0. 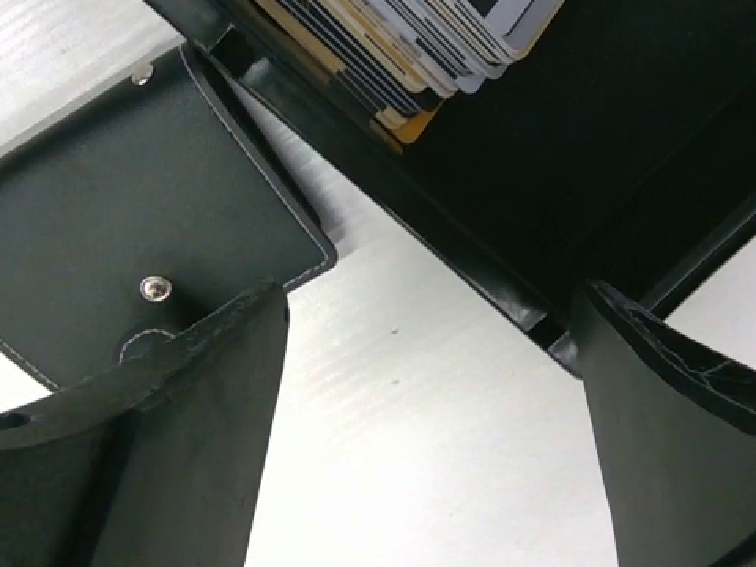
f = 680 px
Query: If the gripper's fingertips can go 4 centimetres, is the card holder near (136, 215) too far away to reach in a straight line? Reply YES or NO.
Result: YES
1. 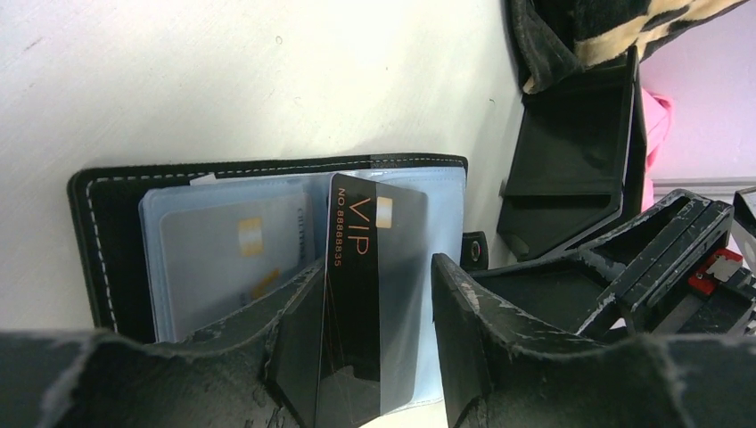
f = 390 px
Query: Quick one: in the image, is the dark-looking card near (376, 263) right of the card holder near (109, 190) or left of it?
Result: Right
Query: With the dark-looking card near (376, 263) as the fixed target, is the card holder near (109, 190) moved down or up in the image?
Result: Down
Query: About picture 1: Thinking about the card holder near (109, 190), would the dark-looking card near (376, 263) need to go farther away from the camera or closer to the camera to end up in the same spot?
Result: Closer
